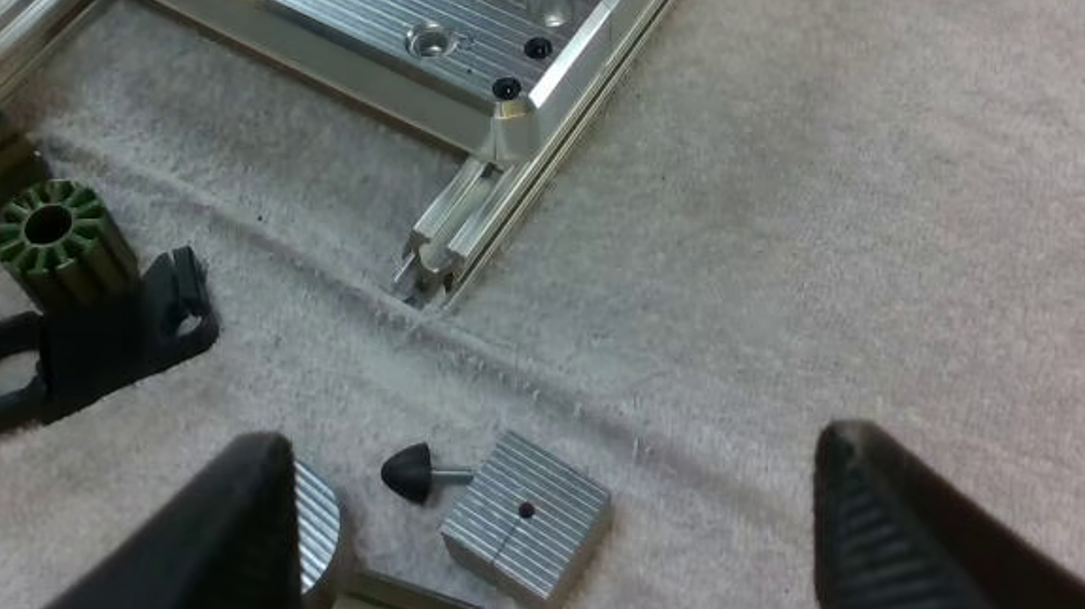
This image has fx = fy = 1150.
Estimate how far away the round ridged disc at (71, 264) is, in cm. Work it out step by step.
Actual size ≈ 4.8 cm
Opposite edges: (27, 192), (95, 303)
Apparent size = √((95 − 27)² + (303 − 192)²) = 130 px
Depth = focal length × actual size ÷ apparent size = 1150 × 4.8 ÷ 130 = 42.5 cm
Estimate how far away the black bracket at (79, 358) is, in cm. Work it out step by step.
Actual size ≈ 3.4 cm
Opposite edges: (63, 314), (96, 400)
Apparent size = √((96 − 63)² + (400 − 314)²) = 92 px
Depth = focal length × actual size ÷ apparent size = 1150 × 3.4 ÷ 92 = 42.5 cm
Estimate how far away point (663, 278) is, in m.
0.434
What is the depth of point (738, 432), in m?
0.398
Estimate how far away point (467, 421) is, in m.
0.406
